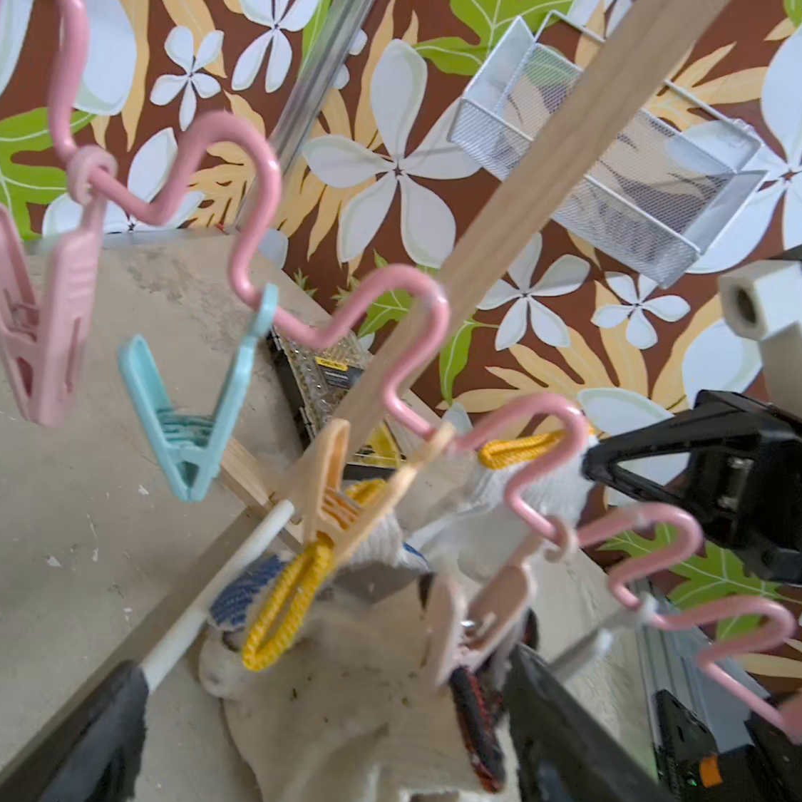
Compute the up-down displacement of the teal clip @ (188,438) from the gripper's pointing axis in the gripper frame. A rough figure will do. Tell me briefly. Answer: You need 2 centimetres up.
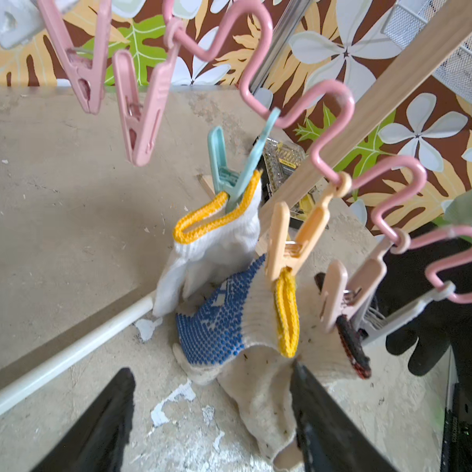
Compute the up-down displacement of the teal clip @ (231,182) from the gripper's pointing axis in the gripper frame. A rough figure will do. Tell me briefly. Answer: You need 4 centimetres up.
